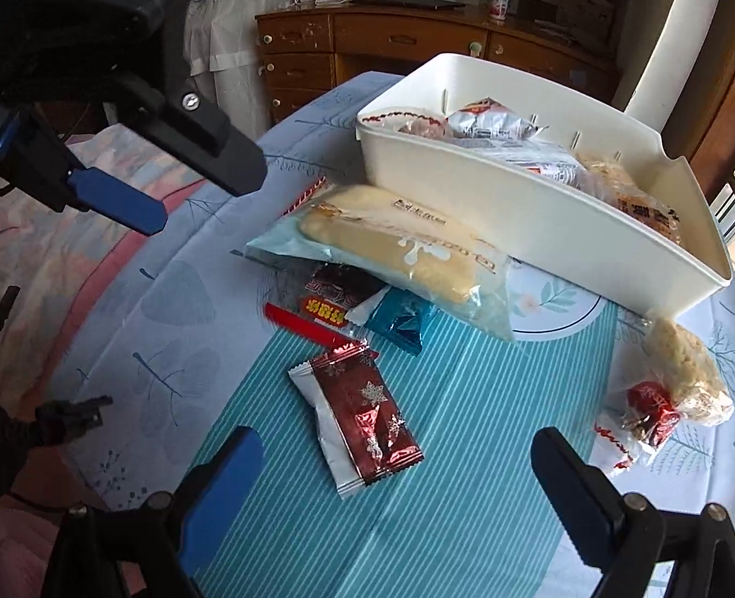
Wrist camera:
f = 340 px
the glossy red foil snack packet at [360, 419] depth value (meters):
0.184
the rigid white bin at [533, 229]/point [263, 145] closer to camera:
rigid white bin at [533, 229]
lens-to-point [302, 138] distance (meters):
0.373
depth reading for point [370, 538] (meters):
0.155
point [156, 421] z-depth (meters):
0.196
lens-to-point [181, 306] distance (meters):
0.248
farther from lens, point [352, 85] or point [281, 412]:
point [352, 85]
the rigid white bin at [533, 229] to the glossy red foil snack packet at [360, 419] straight line (meters):
0.177
